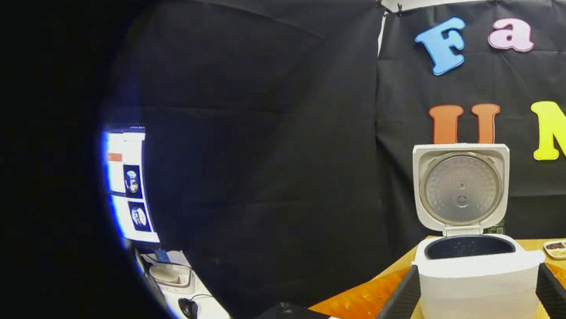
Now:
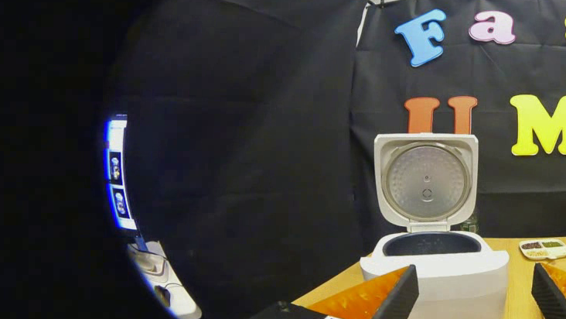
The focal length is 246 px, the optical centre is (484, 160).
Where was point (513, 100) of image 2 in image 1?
[533, 106]
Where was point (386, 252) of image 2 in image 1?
[427, 255]
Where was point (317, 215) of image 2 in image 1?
[346, 221]
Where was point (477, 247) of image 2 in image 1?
[511, 248]
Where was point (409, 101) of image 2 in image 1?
[433, 109]
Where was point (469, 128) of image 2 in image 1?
[493, 134]
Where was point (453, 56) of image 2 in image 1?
[474, 64]
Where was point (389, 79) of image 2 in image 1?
[412, 87]
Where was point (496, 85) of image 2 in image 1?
[517, 92]
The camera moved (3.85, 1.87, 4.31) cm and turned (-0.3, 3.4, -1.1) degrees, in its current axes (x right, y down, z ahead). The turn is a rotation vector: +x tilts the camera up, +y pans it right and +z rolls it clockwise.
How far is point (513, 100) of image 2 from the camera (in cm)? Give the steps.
Match in image 1: (533, 106)
Lens distortion: too large to triangulate
Depth: about 99.6 cm
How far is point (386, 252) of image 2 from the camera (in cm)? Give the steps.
Match in image 1: (427, 255)
Lens distortion: too large to triangulate
Depth: about 41.4 cm
